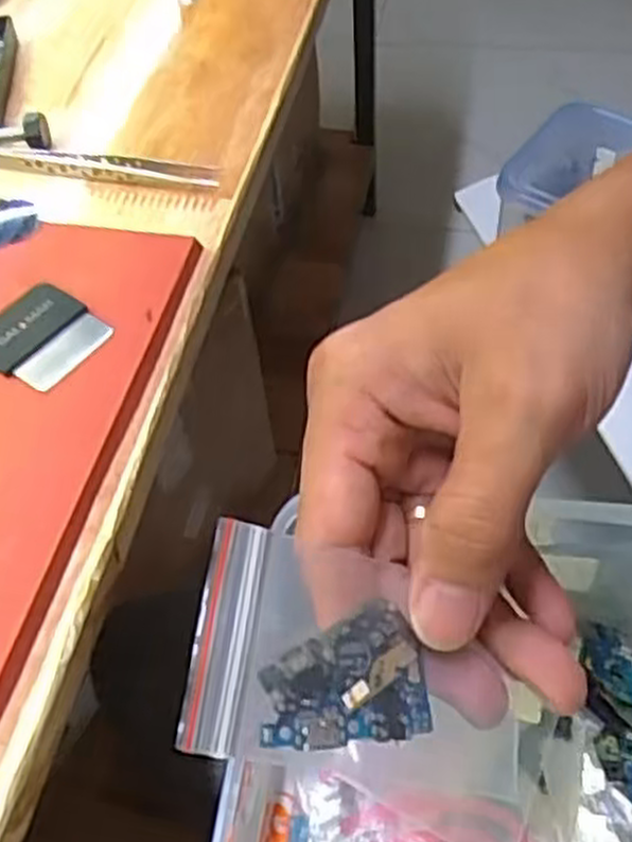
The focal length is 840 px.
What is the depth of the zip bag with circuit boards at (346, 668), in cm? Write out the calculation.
Edge pixels: (176, 730), (513, 730)
True size ≈ 8.0 cm
Apparent size = 513 - 176 = 337 px
Distance = focal length · true size / apparent size = 840 · 8.0 / 337 = 19.9 cm
